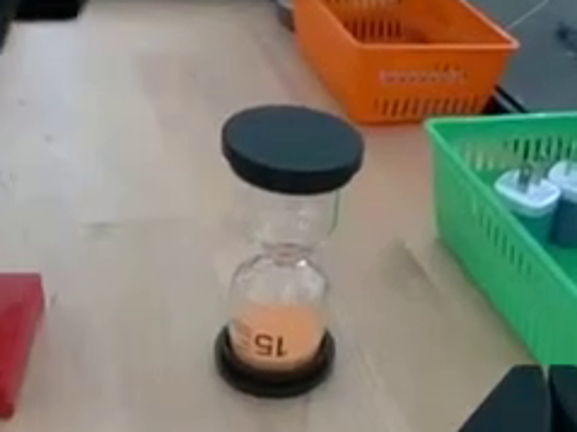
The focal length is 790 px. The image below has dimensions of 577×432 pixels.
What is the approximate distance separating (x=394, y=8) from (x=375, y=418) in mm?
418

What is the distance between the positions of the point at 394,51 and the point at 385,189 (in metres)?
0.092

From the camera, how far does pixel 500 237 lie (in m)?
0.333

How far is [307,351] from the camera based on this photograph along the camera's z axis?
0.309 meters

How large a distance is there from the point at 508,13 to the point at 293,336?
3593 mm

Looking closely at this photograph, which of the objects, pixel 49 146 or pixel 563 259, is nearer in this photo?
pixel 563 259

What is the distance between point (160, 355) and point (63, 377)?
0.035 meters

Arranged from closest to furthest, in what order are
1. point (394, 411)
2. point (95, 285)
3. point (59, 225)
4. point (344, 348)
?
point (394, 411), point (344, 348), point (95, 285), point (59, 225)

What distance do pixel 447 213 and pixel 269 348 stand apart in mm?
131

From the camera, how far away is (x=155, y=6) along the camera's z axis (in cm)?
66.7

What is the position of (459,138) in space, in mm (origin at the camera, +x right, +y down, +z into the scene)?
(88, -40, 393)

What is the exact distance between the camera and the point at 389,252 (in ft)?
1.295

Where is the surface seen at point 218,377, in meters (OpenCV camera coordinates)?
(-0.026, 0.064, 0.317)

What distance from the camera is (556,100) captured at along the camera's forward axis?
289.9 cm

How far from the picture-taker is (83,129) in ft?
1.592

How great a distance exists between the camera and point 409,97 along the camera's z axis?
0.503m

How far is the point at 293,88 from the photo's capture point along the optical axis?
0.555 meters

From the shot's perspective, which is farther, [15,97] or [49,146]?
[15,97]

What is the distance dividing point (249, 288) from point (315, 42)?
300 mm

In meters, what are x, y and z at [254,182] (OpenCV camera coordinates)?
(-0.009, -0.011, 0.261)

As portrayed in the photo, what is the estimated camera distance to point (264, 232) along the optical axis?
28.7cm

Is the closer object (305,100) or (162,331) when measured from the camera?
(162,331)

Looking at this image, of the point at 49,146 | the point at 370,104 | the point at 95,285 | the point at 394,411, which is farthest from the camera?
the point at 370,104
